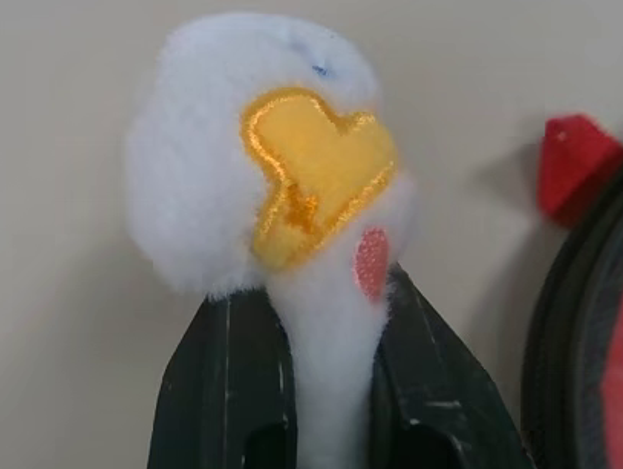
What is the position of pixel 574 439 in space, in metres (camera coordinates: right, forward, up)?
(0.046, 0.112, -0.036)

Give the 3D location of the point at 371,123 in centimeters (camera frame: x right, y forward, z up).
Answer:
(0.8, 8.5, 1.5)

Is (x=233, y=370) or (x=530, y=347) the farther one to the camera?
(x=530, y=347)

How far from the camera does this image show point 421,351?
2.83 inches

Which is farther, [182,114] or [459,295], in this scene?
[459,295]

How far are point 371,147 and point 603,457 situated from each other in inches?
2.93

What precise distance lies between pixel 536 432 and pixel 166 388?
3.13 inches

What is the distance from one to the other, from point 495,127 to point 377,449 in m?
0.116

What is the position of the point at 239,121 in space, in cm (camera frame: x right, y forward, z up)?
(-0.9, 7.7, 1.4)

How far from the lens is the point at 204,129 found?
0.077 m

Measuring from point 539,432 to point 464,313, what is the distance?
0.032 m

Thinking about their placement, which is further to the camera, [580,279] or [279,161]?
[580,279]

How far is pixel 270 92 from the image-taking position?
0.080 m

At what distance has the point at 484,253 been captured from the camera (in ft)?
0.487

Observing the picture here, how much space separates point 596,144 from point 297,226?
0.313 ft

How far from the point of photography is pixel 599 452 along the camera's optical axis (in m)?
0.113

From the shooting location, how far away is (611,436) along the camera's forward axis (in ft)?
0.397

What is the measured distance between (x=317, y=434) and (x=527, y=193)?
4.06 inches

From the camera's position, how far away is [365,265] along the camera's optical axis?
0.247 feet

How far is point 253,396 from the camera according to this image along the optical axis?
64 mm

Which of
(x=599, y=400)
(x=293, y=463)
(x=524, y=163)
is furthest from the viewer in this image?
(x=524, y=163)

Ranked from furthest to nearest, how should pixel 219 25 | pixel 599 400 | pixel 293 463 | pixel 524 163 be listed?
pixel 524 163 > pixel 599 400 > pixel 219 25 > pixel 293 463

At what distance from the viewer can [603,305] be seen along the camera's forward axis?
12.6 cm
